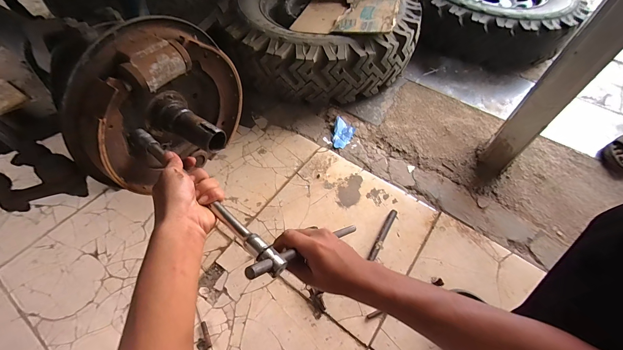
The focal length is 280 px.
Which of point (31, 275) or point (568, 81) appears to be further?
point (31, 275)

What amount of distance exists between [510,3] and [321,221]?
1170 mm

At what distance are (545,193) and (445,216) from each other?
32.3 centimetres

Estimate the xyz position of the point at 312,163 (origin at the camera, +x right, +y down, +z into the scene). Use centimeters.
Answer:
(0.4, -3.4, 84.5)

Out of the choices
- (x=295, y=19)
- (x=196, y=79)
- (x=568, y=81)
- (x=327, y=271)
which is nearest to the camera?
(x=327, y=271)

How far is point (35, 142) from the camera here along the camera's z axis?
405 millimetres

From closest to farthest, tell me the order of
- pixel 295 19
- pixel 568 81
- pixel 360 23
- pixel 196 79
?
pixel 196 79 < pixel 568 81 < pixel 360 23 < pixel 295 19

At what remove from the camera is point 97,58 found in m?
0.33

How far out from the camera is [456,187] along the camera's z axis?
0.80 m

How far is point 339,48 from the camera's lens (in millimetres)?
853

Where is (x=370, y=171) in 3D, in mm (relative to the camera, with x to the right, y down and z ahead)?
(179, -10, 838)

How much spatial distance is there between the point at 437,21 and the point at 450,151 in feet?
1.67

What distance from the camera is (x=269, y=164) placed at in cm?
84.7

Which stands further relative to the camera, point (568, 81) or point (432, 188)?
point (432, 188)

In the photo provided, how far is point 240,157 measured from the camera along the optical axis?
0.86 metres

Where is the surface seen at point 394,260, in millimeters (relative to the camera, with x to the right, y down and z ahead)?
(205, 210, 682)

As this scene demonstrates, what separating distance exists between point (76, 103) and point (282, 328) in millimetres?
548

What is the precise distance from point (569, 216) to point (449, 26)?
74.2cm

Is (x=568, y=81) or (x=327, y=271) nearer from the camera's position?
(x=327, y=271)

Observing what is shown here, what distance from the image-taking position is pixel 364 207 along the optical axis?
770 millimetres

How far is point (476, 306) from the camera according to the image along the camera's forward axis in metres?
0.33

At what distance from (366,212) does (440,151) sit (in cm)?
33.0

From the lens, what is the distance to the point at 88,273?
658 mm
